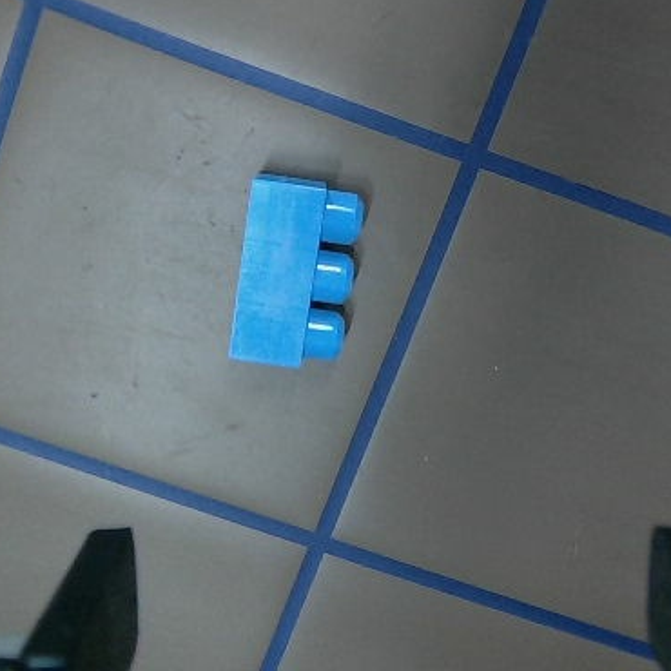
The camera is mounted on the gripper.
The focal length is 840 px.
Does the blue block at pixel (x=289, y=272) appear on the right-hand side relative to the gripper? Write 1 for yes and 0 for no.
0
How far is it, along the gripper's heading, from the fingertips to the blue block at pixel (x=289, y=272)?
10.6 in
